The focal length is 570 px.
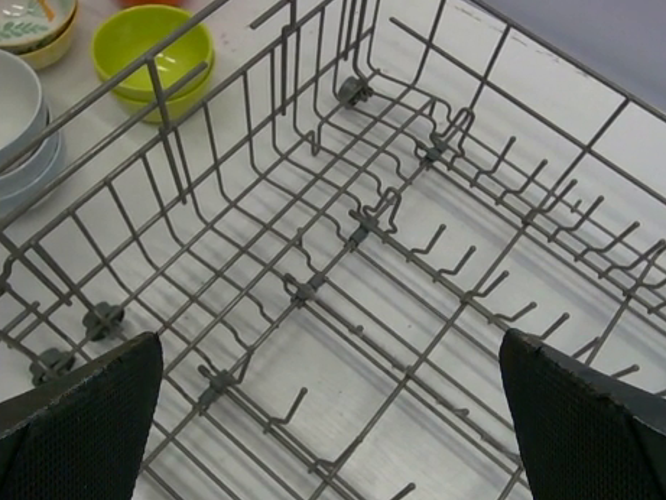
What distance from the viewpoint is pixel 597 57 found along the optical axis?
0.67 metres

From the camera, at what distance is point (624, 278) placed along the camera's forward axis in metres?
0.53

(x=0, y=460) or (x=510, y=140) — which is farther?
(x=510, y=140)

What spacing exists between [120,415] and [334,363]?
0.36 m

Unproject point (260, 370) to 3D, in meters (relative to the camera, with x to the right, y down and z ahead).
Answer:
(-0.059, 0.099, 0.462)

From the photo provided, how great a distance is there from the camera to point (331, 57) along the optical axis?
2.076ft

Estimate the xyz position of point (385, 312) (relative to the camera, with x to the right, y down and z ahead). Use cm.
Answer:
(4.5, 5.5, 49.3)

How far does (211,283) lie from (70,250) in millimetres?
133

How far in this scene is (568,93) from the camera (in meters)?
0.64

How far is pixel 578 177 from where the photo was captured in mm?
576

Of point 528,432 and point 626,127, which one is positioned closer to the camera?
point 528,432

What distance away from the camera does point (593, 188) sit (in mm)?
572

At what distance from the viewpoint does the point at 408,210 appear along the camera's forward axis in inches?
21.28

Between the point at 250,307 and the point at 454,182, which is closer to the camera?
the point at 250,307

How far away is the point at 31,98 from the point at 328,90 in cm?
28.6

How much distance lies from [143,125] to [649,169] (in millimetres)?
524

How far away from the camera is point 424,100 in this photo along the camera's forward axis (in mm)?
603

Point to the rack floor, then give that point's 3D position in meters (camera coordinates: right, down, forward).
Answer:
[333,457], at (0.000, 0.161, 0.436)
